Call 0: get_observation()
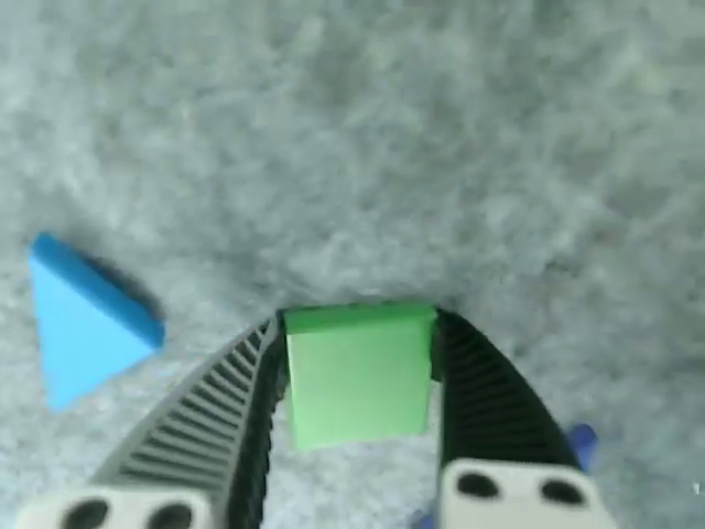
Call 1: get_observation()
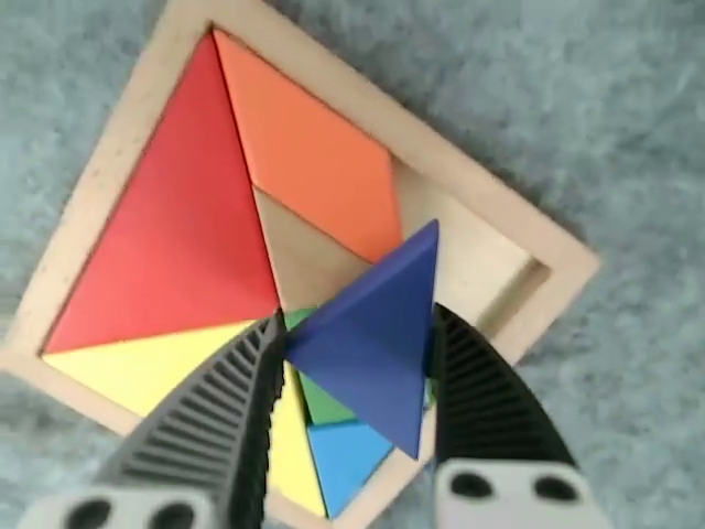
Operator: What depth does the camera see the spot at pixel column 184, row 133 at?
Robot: Approximately 4.8 in
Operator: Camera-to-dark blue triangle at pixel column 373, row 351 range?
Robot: Approximately 4.7 in
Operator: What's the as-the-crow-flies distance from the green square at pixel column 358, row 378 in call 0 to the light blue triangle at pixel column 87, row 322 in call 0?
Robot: Approximately 2.5 in
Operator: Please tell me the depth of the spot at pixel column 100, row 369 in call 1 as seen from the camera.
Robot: Approximately 5.6 in
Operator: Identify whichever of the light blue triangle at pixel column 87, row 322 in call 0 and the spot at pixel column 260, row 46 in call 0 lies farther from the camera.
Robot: The light blue triangle at pixel column 87, row 322 in call 0
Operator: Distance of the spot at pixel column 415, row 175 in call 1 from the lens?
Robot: Approximately 5.1 in
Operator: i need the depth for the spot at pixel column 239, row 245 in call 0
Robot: Approximately 4.2 in
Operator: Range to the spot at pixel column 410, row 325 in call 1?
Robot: Approximately 4.5 in
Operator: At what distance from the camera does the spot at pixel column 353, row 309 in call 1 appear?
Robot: Approximately 4.5 in
